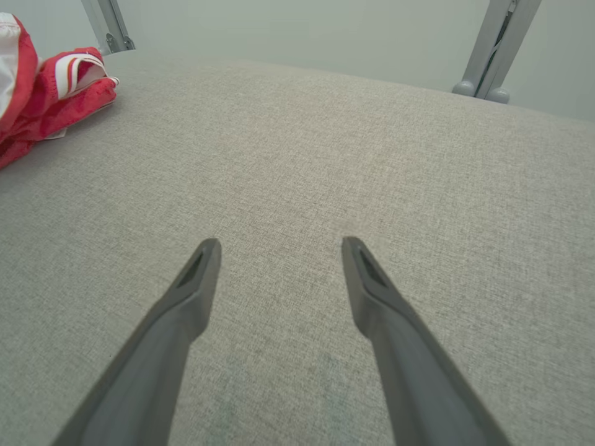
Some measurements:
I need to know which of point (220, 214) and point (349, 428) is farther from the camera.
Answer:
Point (220, 214)
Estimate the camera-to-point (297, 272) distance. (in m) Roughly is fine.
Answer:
0.19 m
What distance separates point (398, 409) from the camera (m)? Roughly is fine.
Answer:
0.07 m
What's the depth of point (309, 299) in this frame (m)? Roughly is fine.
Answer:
0.18 m
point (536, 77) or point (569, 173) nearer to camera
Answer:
Point (569, 173)
